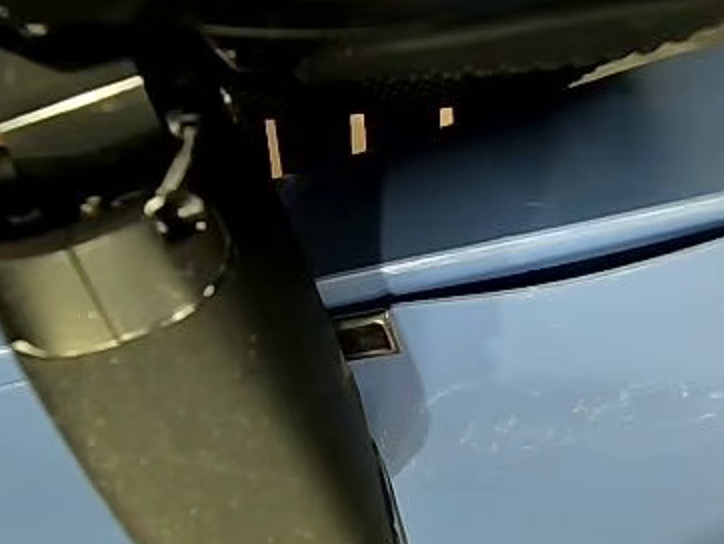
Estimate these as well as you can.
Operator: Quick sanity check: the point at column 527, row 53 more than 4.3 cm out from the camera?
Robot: yes
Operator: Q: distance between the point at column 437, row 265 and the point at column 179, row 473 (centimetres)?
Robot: 4.3 cm
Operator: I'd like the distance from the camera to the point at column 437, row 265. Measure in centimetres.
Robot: 8.6 cm
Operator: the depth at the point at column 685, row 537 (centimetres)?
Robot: 15.6 cm
